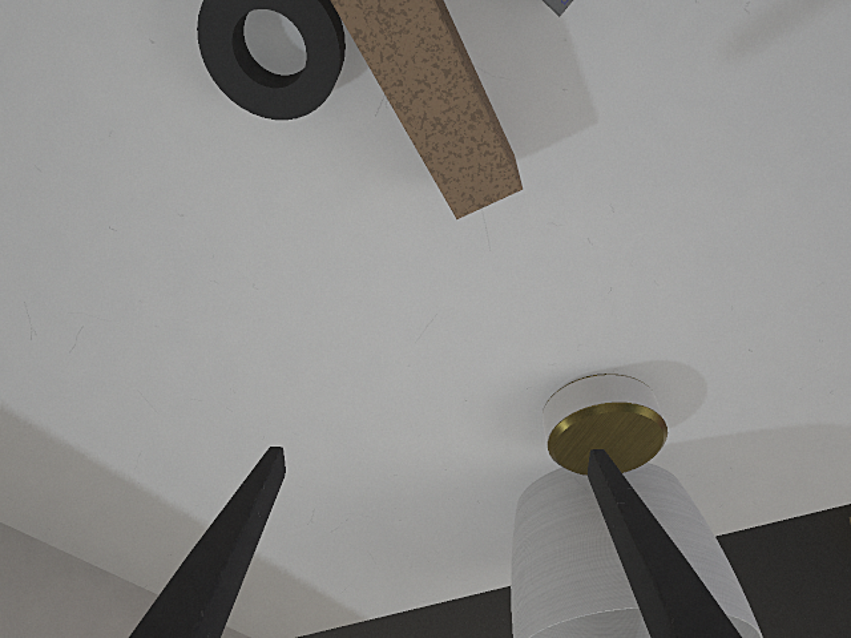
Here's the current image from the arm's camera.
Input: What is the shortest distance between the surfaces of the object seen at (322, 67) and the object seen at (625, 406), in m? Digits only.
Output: 0.254
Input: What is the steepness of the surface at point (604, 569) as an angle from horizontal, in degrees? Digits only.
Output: 88
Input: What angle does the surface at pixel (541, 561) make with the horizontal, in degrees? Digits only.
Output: 86
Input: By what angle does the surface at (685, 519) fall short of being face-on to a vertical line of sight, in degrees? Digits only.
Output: 82
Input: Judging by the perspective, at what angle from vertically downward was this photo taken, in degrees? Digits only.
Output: 41
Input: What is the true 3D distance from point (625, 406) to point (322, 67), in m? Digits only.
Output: 0.279
